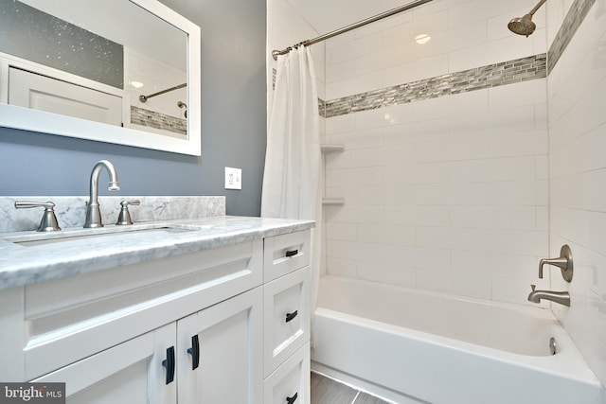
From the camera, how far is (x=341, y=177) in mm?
2178

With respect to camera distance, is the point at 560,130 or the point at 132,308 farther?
the point at 560,130

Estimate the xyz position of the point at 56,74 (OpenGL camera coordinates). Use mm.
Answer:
(-801, 415, -828)

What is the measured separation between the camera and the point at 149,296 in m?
0.53

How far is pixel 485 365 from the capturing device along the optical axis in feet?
3.49

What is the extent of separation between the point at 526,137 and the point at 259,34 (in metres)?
1.73

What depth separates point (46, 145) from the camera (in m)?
0.79

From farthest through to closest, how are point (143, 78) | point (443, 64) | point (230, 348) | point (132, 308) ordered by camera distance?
point (443, 64) > point (143, 78) > point (230, 348) > point (132, 308)

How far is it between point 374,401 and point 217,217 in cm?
125

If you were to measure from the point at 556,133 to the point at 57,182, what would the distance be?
2.21 m

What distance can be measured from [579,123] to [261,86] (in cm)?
154

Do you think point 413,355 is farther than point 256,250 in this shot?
Yes

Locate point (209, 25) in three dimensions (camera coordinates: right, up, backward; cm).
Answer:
(-47, 90, -129)

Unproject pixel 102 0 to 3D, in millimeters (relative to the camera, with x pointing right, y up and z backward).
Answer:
(-732, 737, -932)

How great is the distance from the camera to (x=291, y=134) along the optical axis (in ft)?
4.97

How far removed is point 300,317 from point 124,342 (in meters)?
0.67

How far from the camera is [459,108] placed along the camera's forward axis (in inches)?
67.5

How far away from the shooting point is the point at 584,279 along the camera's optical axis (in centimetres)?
101

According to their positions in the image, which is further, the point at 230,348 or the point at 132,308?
the point at 230,348

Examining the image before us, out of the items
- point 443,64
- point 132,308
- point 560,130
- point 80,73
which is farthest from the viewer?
point 443,64

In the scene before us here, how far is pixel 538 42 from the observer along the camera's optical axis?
1.50 metres

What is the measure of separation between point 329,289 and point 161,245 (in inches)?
69.0

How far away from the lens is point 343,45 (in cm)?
215
